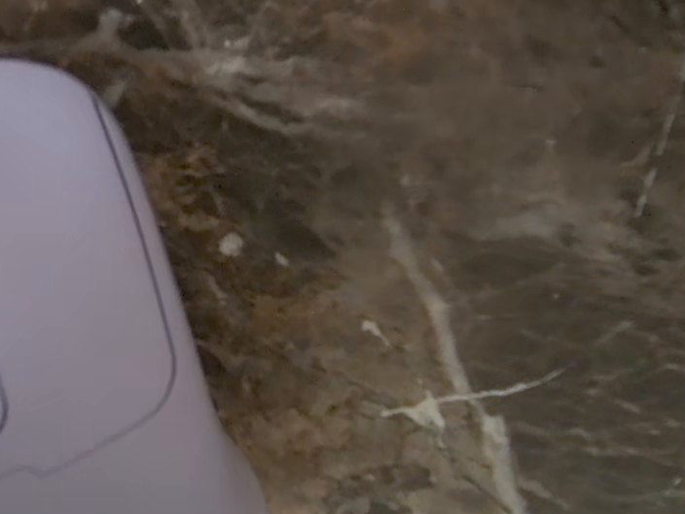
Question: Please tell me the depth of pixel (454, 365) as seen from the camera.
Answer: 0.128 metres

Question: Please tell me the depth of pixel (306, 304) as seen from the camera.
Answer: 0.118 metres

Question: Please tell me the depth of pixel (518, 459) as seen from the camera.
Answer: 0.135 metres

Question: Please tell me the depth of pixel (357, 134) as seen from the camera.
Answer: 0.115 metres

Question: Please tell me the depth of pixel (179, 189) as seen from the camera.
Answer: 0.108 metres

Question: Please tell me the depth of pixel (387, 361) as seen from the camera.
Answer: 0.124 metres

